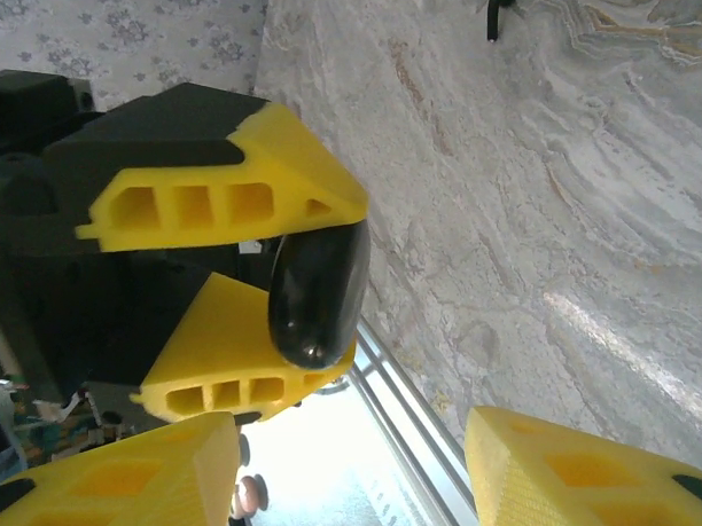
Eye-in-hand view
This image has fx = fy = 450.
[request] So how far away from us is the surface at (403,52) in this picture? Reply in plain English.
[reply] It's about 34.3 cm away.
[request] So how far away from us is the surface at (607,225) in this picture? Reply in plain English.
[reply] It's about 21.5 cm away.
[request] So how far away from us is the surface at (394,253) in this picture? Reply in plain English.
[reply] It's about 36.3 cm away.
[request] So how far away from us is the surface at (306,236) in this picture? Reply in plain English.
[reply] It's about 11.1 cm away.
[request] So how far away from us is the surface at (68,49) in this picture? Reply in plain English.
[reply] It's about 54.5 cm away.
